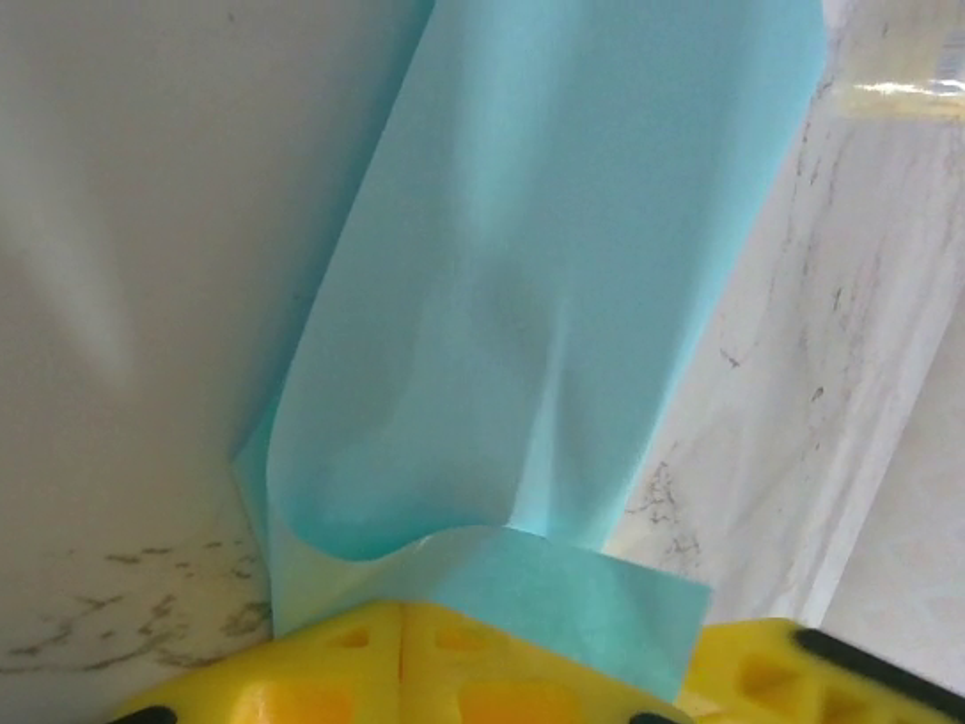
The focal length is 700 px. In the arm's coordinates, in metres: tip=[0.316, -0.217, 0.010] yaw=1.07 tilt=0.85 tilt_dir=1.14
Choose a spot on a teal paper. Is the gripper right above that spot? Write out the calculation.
Teal paper: at (577, 158)
Going straight down, the gripper lands at: (397, 636)
Gap right in the image ≈ 0.034 m
Gap up in the image ≈ 0.059 m
Image right, in the arm's axes = (cos(yaw), sin(yaw)) = (cos(1.07), sin(1.07)) = (0.480, 0.877)
Image up, in the arm's axes = (-sin(yaw), cos(yaw)) = (-0.877, 0.480)
Move = gap right × image right + gap up × image up = 0.034 × (0.480, 0.877) + 0.059 × (-0.877, 0.480) = (-0.035, 0.058) m
New position = tip + move = (0.316, -0.217) + (-0.035, 0.058) = (0.281, -0.159) m
Distance to move = √((-0.035)² + 0.058²) = 0.068 m
Lined up (within 0.02 m)? 0.068 ≥ 0.02, so no
